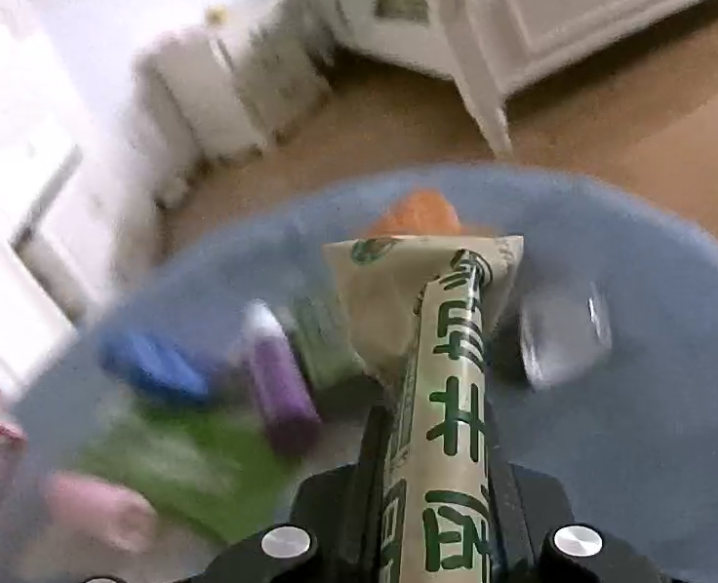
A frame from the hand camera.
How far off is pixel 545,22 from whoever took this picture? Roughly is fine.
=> 151 cm
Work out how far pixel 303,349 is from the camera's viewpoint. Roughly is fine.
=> 29 cm
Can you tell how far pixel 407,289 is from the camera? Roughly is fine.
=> 18 cm
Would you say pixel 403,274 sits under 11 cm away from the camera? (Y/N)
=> N
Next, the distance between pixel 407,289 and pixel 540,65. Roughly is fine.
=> 160 cm
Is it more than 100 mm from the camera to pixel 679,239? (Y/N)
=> Y
